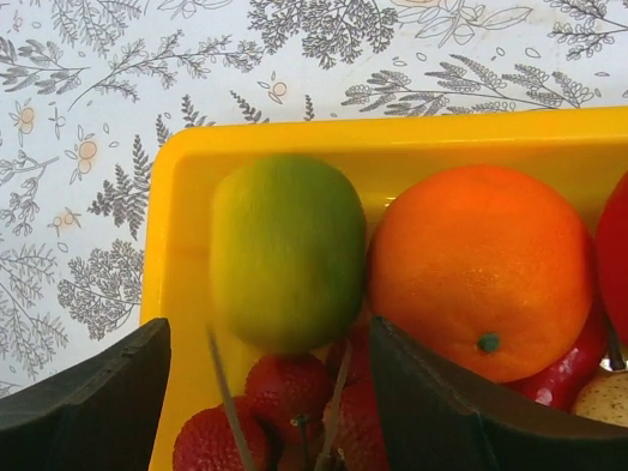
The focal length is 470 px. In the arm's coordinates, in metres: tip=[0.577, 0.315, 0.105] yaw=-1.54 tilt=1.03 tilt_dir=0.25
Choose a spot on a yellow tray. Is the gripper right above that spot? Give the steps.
Yellow tray: pixel (580, 151)
Spot straight below the gripper: (280, 327)
Error right in the image ≈ 0.095 m
Error up in the image ≈ 0.056 m
Image right, in the arm's axes = (cos(yaw), sin(yaw)) = (cos(-1.54), sin(-1.54)) = (0.031, -1.000)
Image up, in the arm's axes = (-sin(yaw), cos(yaw)) = (1.000, 0.031)
Move = error right × image right + error up × image up = 0.095 × (0.031, -1.000) + 0.056 × (1.000, 0.031) = (0.059, -0.093) m
New position = tip + move = (0.577, 0.315) + (0.059, -0.093) = (0.636, 0.222) m
Distance to move = √(0.059² + (-0.093)²) = 0.110 m
Lined up (within 0.02 m)? 0.110 ≥ 0.02, so no
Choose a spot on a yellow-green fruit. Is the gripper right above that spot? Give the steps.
Yellow-green fruit: pixel (288, 213)
Spot straight below the gripper: (280, 327)
Error right in the image ≈ 0.004 m
Error up in the image ≈ 0.038 m
Image right, in the arm's axes = (cos(yaw), sin(yaw)) = (cos(-1.54), sin(-1.54)) = (0.031, -1.000)
Image up, in the arm's axes = (-sin(yaw), cos(yaw)) = (1.000, 0.031)
Move = error right × image right + error up × image up = 0.004 × (0.031, -1.000) + 0.038 × (1.000, 0.031) = (0.038, -0.003) m
New position = tip + move = (0.577, 0.315) + (0.038, -0.003) = (0.615, 0.312) m
Distance to move = √(0.038² + (-0.003)²) = 0.038 m
Lined up (within 0.02 m)? 0.038 ≥ 0.02, so no
